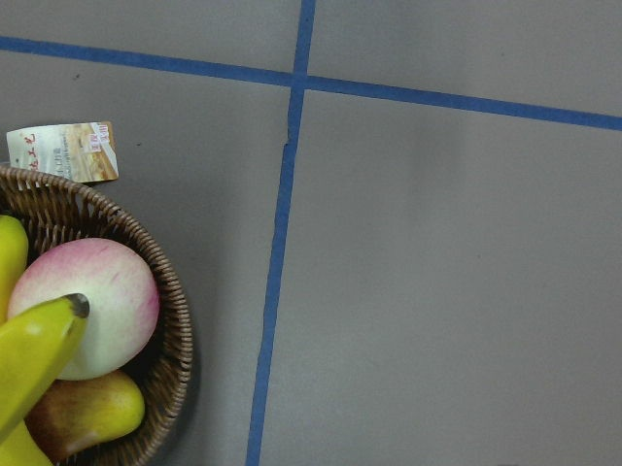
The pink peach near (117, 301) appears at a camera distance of 0.264 m.
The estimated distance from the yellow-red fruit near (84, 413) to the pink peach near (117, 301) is 0.082 m.
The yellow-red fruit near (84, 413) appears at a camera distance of 0.284 m.
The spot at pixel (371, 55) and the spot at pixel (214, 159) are 0.140 m apart.
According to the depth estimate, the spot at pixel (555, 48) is 0.337 m from the camera.
